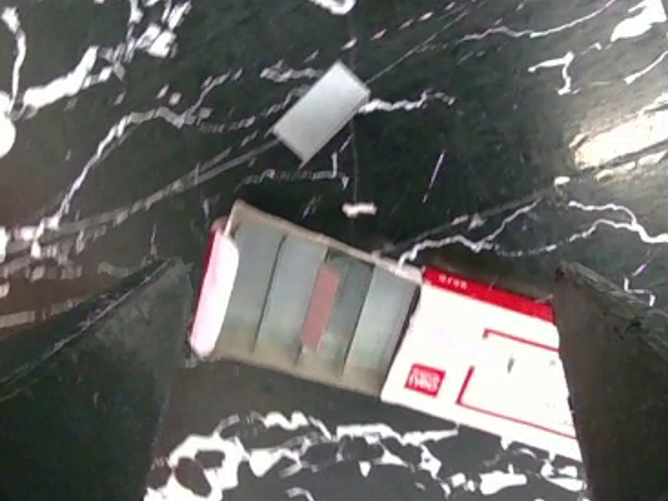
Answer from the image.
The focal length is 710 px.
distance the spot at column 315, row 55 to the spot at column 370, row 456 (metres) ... 0.126
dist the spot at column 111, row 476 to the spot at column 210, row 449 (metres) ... 0.125
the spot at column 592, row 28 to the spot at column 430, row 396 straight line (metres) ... 0.108
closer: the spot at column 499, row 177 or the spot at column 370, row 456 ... spot at column 499, row 177
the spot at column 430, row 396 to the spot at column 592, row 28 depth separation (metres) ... 0.036
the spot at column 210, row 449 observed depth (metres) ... 0.237
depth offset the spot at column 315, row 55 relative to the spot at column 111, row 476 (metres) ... 0.065
